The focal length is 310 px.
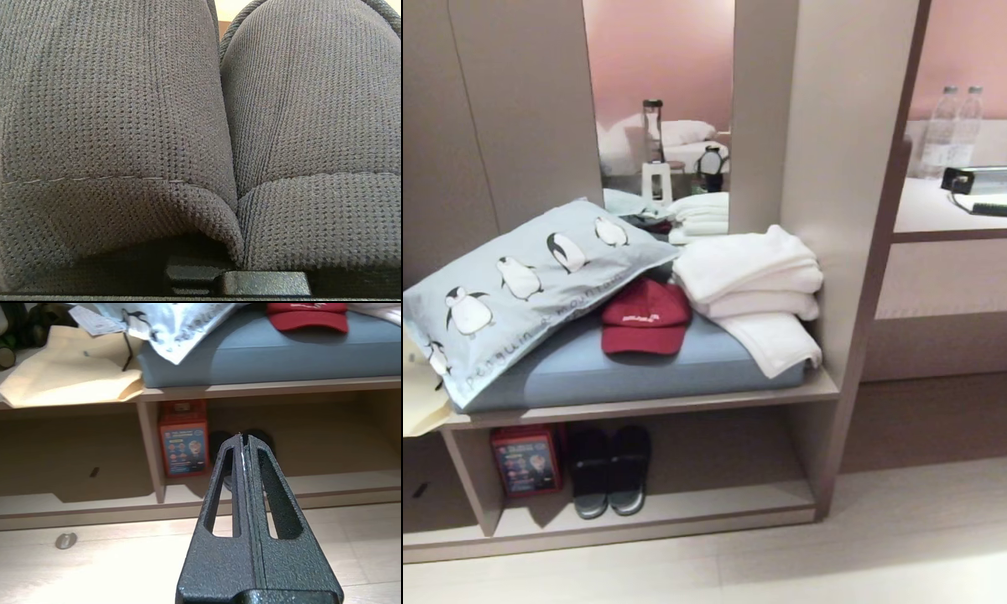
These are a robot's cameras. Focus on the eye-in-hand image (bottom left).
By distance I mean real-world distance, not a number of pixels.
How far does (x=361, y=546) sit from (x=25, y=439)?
117.8 cm

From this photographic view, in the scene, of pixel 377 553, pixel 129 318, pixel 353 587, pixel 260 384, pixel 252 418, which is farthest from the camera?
pixel 252 418

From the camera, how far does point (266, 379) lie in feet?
2.214

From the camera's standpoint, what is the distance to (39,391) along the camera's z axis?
657mm

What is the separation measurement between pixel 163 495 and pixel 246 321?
0.511 metres

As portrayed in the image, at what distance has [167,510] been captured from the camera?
904 mm

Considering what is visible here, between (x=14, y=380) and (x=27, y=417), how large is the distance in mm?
631

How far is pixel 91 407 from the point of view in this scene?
1208 mm

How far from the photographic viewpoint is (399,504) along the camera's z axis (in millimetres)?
925

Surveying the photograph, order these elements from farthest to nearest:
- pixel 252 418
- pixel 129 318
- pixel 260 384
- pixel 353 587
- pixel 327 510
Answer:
pixel 252 418 > pixel 327 510 > pixel 353 587 > pixel 260 384 > pixel 129 318

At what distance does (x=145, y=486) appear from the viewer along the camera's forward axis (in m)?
0.942

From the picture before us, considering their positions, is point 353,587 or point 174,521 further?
point 174,521

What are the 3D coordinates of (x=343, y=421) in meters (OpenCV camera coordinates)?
(0.542, -0.121, 1.135)

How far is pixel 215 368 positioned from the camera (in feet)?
2.151

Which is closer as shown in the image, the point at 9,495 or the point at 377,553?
the point at 377,553

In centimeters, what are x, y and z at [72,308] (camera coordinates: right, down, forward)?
(-38.7, -43.9, 95.4)

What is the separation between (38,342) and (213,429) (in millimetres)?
603

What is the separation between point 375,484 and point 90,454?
3.040ft

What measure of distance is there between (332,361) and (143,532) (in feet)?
2.212

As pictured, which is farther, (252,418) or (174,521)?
(252,418)

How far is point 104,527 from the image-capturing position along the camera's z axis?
3.029 ft

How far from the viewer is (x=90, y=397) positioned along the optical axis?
632 millimetres

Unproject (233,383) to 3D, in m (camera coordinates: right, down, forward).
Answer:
(0.074, -0.154, 0.677)
